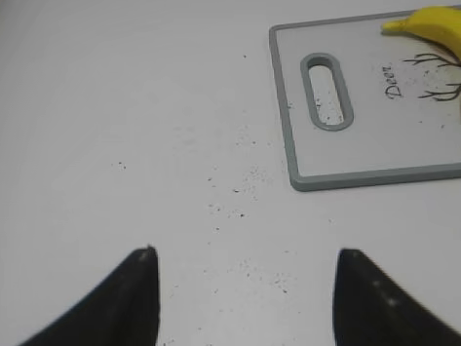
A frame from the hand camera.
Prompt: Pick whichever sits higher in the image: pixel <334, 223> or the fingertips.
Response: pixel <334, 223>

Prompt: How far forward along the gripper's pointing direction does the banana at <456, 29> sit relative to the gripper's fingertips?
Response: 38.2 centimeters

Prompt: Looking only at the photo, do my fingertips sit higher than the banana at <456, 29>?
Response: no

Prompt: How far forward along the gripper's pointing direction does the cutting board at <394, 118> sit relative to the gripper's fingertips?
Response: 32.5 centimeters

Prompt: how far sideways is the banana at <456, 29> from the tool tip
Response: 20.8 centimeters to the right

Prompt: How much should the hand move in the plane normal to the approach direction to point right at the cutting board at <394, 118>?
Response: 13.9 centimeters to the right / 4.8 centimeters down

